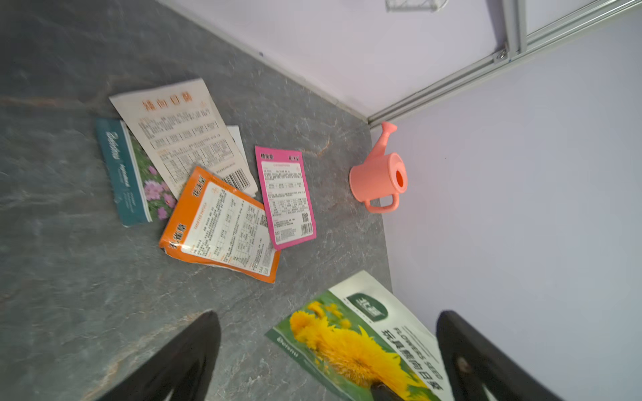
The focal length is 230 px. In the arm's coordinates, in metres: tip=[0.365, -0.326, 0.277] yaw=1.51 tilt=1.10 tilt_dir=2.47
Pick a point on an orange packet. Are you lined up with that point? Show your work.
Orange packet: at (215, 233)
Going straight down, the gripper lands at: (153, 300)
Error right in the picture ≈ 0.051 m
Error up in the picture ≈ 0.079 m
Picture right, in the arm's axes = (cos(yaw), sin(yaw)) = (cos(1.51), sin(1.51)) = (0.061, 0.998)
Picture up, in the arm's axes = (-sin(yaw), cos(yaw)) = (-0.998, 0.061)
Move = error right * picture right + error up * picture up = 0.051 * (0.061, 0.998) + 0.079 * (-0.998, 0.061) = (-0.076, 0.056) m
Goal = tip + move = (0.365, -0.326) + (-0.076, 0.056) = (0.289, -0.270) m
Distance to move = sqrt((-0.076)^2 + 0.056^2) = 0.094 m
Lined up (within 0.02 m)? 0.094 >= 0.02, so no
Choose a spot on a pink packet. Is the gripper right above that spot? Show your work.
Pink packet: at (282, 173)
Going straight down, the gripper lands at: (153, 300)
Error right in the picture ≈ 0.159 m
Error up in the picture ≈ 0.204 m
Picture right, in the arm's axes = (cos(yaw), sin(yaw)) = (cos(1.51), sin(1.51)) = (0.061, 0.998)
Picture up, in the arm's axes = (-sin(yaw), cos(yaw)) = (-0.998, 0.061)
Move = error right * picture right + error up * picture up = 0.159 * (0.061, 0.998) + 0.204 * (-0.998, 0.061) = (-0.194, 0.171) m
Goal = tip + move = (0.365, -0.326) + (-0.194, 0.171) = (0.171, -0.155) m
Distance to move = sqrt((-0.194)^2 + 0.171^2) = 0.259 m
Lined up (within 0.02 m)? 0.259 >= 0.02, so no
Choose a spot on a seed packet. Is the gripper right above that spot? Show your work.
Seed packet: at (353, 337)
Going straight down, the gripper lands at: (153, 300)
Error right in the picture ≈ 0.087 m
Error up in the picture ≈ -0.021 m
Picture right, in the arm's axes = (cos(yaw), sin(yaw)) = (cos(1.51), sin(1.51)) = (0.061, 0.998)
Picture up, in the arm's axes = (-sin(yaw), cos(yaw)) = (-0.998, 0.061)
Move = error right * picture right + error up * picture up = 0.087 * (0.061, 0.998) + (-0.021) * (-0.998, 0.061) = (0.026, 0.086) m
Goal = tip + move = (0.365, -0.326) + (0.026, 0.086) = (0.391, -0.240) m
Distance to move = sqrt(0.026^2 + 0.086^2) = 0.090 m
Lined up (within 0.02 m)? 0.090 >= 0.02, so no
